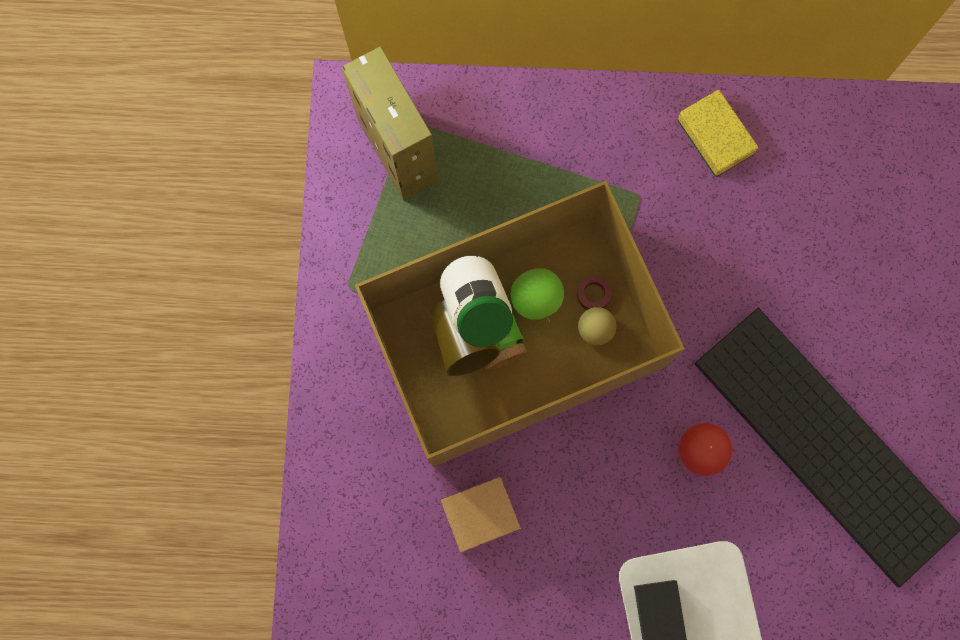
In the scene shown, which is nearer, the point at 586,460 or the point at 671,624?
the point at 671,624

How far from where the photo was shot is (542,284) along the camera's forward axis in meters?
1.698

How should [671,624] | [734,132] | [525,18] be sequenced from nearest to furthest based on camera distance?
[671,624]
[734,132]
[525,18]

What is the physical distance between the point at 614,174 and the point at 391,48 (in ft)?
2.300

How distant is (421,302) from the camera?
1774mm

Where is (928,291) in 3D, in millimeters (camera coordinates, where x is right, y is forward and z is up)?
(683, 1777, 43)

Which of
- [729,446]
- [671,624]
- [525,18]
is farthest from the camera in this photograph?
[525,18]

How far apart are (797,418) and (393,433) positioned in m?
0.600

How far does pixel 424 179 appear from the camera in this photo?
69.49 inches

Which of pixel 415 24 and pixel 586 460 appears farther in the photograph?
pixel 415 24

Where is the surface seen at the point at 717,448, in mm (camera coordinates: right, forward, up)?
(339, 1665, -183)

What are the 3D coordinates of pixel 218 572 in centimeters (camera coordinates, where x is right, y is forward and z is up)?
(-58.5, 260.8, -56.4)

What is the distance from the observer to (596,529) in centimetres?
171.4

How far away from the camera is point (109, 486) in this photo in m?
2.646

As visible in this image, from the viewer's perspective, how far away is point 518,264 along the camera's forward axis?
178.4 centimetres

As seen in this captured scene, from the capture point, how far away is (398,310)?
1.772 meters

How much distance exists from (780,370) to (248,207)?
1.473 m

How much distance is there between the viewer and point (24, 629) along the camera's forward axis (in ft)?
8.490

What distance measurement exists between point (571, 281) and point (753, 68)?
81.9 centimetres

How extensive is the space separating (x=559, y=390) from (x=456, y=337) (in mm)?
205

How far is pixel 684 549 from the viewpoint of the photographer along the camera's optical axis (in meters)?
1.556

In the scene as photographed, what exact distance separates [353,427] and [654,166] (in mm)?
615
